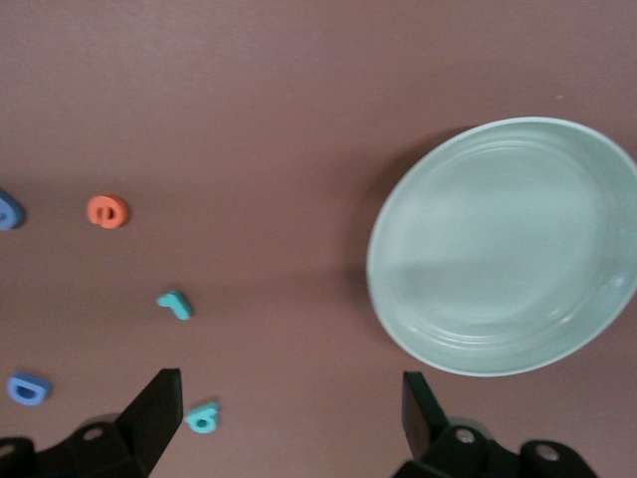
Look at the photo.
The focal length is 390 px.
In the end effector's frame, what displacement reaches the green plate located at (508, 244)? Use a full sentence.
The fingertips will meet the green plate after a gripper-frame move of 0.153 m right, 0.042 m up and 0.130 m forward.

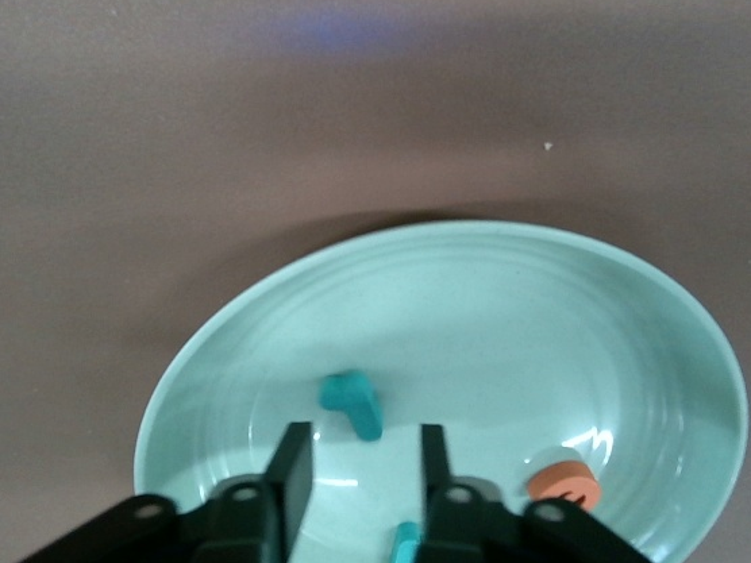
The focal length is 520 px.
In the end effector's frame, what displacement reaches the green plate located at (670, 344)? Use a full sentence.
The fingertips will meet the green plate located at (670, 344) after a gripper-frame move of 0.096 m right, 0.034 m up and 0.004 m forward.

